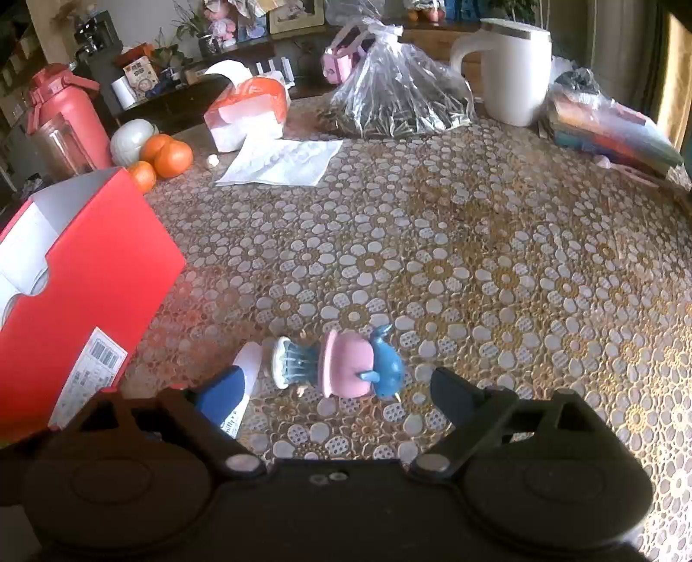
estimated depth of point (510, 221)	23.0 cm
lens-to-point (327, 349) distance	15.9 cm
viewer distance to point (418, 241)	23.2 cm
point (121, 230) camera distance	18.9 cm
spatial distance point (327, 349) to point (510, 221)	18.2 cm
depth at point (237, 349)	20.3 cm
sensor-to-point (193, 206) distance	31.7 cm
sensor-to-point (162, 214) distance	32.4 cm
